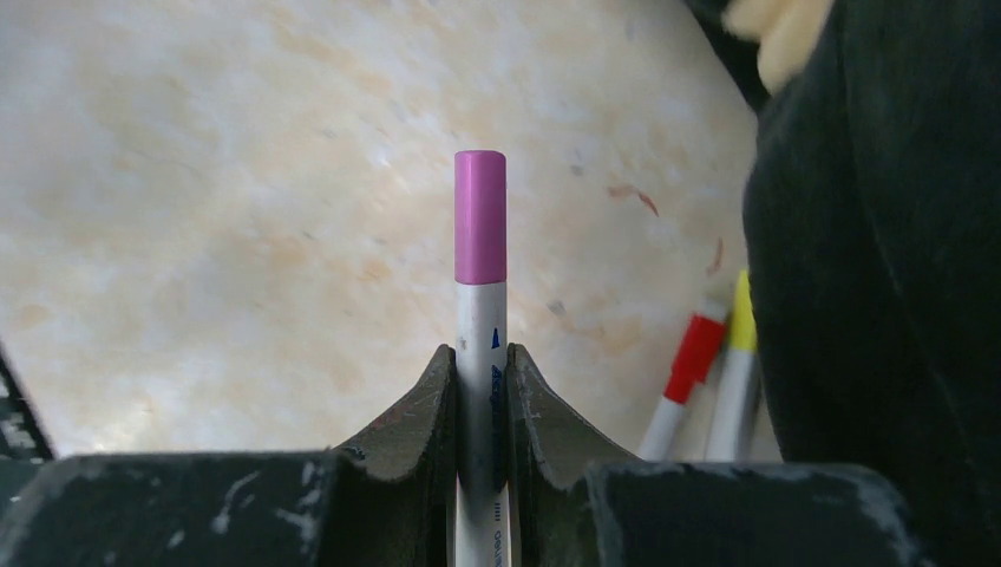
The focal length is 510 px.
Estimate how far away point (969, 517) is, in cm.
9.7
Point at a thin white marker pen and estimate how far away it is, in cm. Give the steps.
Location: (481, 165)
Opposite edges: (456, 359), (505, 359)
Apparent span = 505 − 456 = 49 px
Actual span ≈ 1.2 cm
Depth = focal length × actual span / apparent span = 510 × 1.2 / 49 = 12.5 cm
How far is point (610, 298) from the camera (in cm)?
20.7
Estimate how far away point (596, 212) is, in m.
0.210
